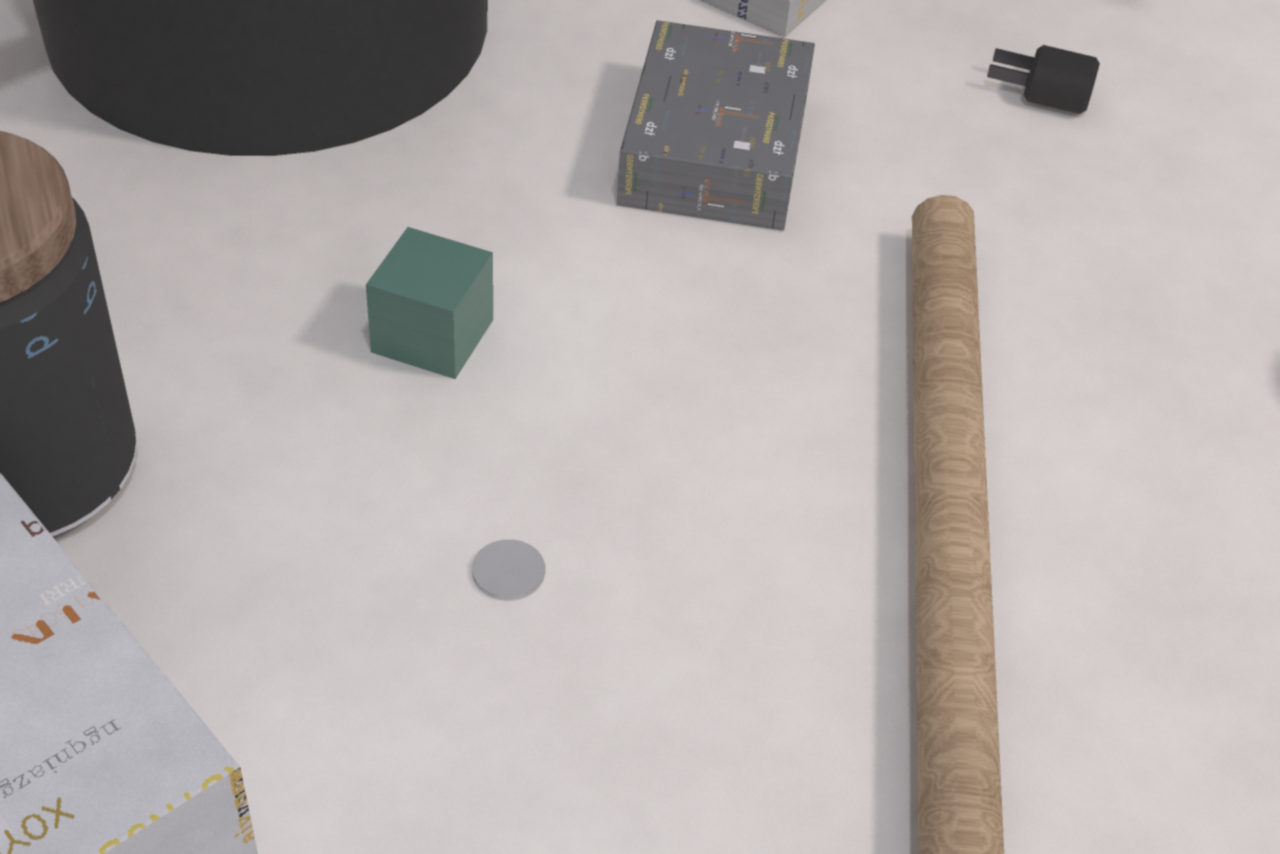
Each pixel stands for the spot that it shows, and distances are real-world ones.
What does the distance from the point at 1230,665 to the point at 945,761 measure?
4.76 inches

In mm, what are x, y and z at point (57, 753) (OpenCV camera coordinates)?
(-154, 86, 472)

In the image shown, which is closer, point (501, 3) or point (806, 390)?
point (806, 390)

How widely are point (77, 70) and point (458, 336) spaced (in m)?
0.219

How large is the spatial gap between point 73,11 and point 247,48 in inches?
2.92

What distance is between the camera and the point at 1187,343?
687 millimetres

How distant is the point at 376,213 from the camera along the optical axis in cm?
71.1

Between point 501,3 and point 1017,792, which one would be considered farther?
point 501,3

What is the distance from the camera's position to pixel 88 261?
1.776 feet

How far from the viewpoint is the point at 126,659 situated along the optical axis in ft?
1.618

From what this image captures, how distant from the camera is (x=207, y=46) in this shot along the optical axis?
0.689m

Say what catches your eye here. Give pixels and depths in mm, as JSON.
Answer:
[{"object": "charger", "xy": [1050, 76], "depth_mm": 770}, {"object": "coin", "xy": [508, 569], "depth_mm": 592}]

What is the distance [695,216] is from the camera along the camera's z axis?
71.9 cm

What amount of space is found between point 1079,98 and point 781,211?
156 millimetres

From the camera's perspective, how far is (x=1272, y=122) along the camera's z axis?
0.786 metres

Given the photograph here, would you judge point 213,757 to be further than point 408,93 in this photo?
No

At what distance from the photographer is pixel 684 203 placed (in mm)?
715

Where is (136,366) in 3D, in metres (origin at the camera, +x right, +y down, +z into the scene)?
(-0.183, -0.022, 0.647)
